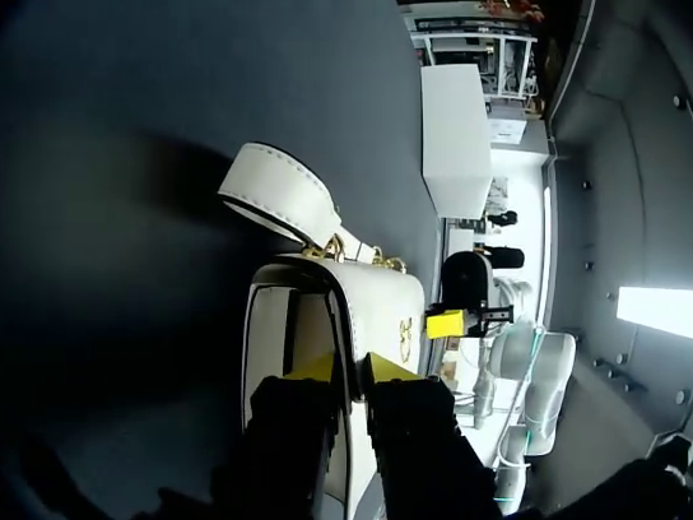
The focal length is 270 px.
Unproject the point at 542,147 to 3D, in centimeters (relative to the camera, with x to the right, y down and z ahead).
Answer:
(379.3, -220.6, 389.3)

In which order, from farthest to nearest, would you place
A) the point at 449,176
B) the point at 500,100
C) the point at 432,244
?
the point at 500,100 → the point at 432,244 → the point at 449,176

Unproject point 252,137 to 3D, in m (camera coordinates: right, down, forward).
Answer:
(-0.046, -0.059, 0.116)

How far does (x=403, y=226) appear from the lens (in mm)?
400

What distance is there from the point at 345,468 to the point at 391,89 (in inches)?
16.02

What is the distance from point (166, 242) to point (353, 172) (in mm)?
175

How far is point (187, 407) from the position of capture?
88 mm

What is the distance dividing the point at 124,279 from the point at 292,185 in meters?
0.068

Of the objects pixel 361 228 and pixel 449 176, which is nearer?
pixel 361 228

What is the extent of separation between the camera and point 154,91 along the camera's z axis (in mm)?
64

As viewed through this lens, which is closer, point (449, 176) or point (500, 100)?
point (449, 176)

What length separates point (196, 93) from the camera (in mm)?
81

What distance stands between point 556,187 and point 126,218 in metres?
5.976

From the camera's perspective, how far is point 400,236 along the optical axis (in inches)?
15.41

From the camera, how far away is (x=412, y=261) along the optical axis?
19.00 inches

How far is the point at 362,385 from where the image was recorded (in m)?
0.100

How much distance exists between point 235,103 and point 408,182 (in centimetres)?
36.0

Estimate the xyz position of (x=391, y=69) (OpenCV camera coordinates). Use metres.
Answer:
(0.065, -0.280, 0.321)

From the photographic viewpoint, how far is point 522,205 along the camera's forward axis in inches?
176.41

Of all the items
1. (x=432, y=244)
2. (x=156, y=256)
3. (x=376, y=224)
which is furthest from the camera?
(x=432, y=244)

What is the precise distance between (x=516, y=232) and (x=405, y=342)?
5501 mm

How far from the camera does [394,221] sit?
35.7 cm

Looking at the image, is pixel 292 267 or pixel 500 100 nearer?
pixel 292 267
